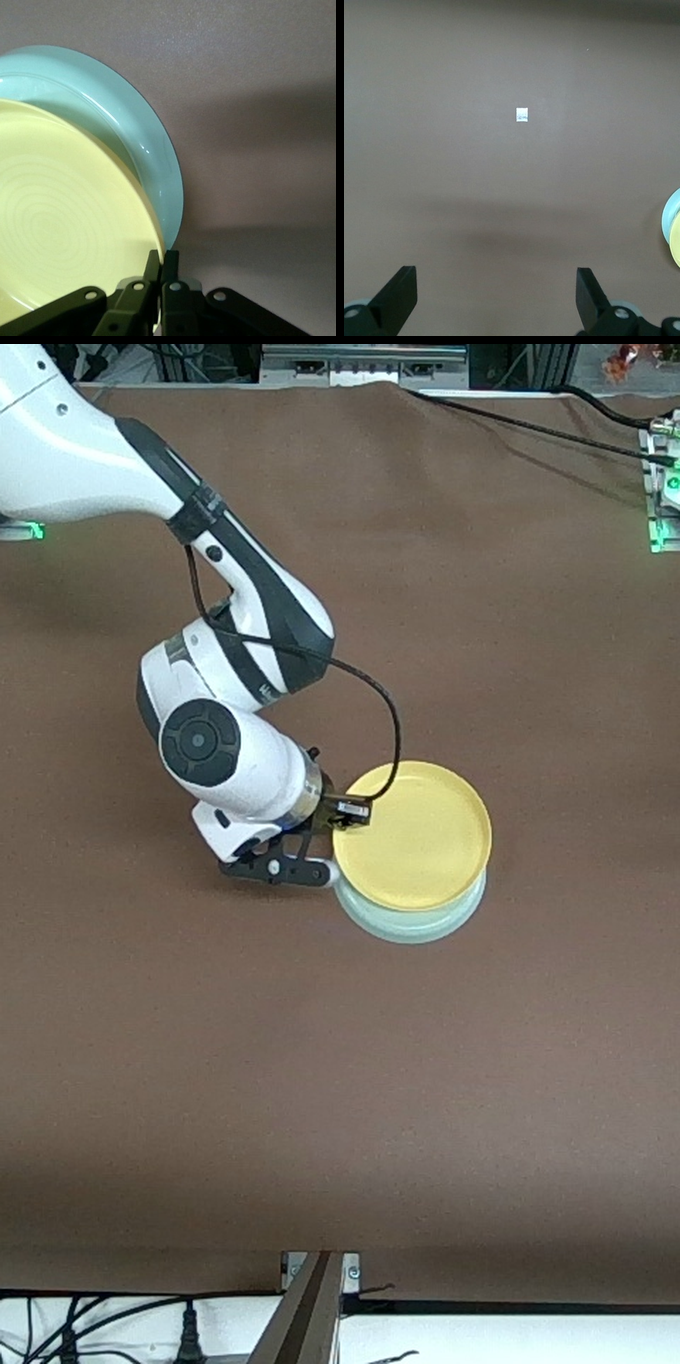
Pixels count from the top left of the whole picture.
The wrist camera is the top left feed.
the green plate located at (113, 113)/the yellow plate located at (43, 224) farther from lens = yellow plate
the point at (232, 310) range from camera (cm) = 9.9
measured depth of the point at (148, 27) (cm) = 14.0
